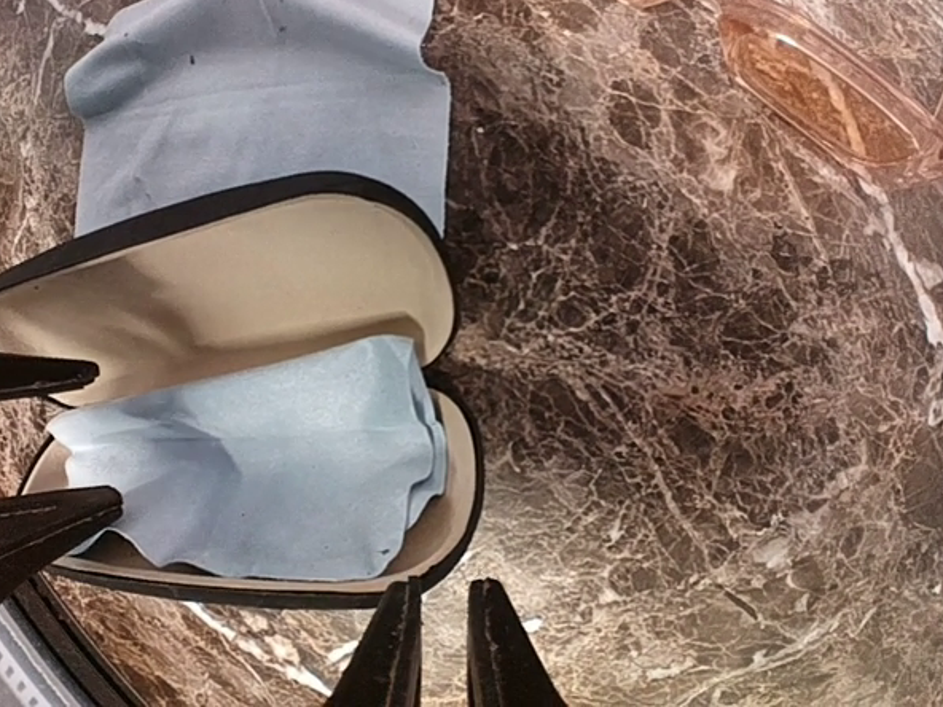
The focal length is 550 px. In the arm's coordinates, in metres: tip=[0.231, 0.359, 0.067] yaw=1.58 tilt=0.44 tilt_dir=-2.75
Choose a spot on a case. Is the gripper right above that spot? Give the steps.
Case: pixel (268, 284)
Where the gripper would land: (457, 565)
Error right in the image ~ -0.048 m
Error up in the image ~ 0.061 m
Image right, in the arm's axes = (cos(yaw), sin(yaw)) = (cos(1.58), sin(1.58)) = (-0.009, 1.000)
Image up, in the arm's axes = (-sin(yaw), cos(yaw)) = (-1.000, -0.009)
Move = error right * image right + error up * image up = -0.048 * (-0.009, 1.000) + 0.061 * (-1.000, -0.009) = (-0.061, -0.049) m
New position = tip + move = (0.231, 0.359) + (-0.061, -0.049) = (0.170, 0.310) m
Length of the move = sqrt((-0.061)**2 + (-0.049)**2) = 0.078 m
Lined up (within 0.02 m)? 0.078 >= 0.02, so no
